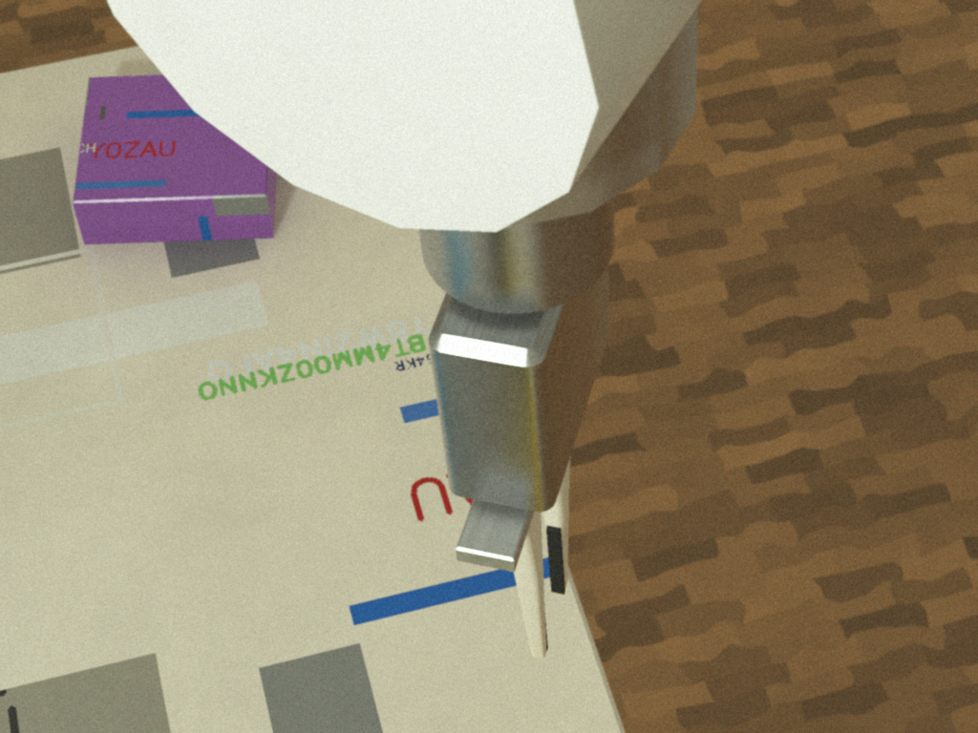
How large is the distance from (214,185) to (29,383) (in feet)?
0.381

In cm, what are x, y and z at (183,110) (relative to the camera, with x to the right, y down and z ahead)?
(-13.7, -11.5, 87.5)

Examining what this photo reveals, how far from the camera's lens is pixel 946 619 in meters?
1.805

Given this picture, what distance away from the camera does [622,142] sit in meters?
0.390

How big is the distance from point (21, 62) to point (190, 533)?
159.8cm

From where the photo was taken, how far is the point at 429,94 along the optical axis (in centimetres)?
34.2

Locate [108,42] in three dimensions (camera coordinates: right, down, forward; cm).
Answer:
(-44.3, -37.8, 227.8)

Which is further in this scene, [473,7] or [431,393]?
[431,393]

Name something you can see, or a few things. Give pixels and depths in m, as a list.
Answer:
- box (163,170): 0.853 m

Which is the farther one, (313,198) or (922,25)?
(922,25)

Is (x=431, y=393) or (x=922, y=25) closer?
(x=431, y=393)

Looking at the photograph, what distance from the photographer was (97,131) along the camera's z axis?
0.868 meters

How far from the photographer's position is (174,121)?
87.1 centimetres

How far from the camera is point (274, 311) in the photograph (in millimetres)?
843

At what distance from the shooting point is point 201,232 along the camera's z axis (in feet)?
2.828

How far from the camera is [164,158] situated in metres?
0.857

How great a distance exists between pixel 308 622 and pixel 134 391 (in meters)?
0.136

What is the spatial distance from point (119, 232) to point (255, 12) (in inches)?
20.64
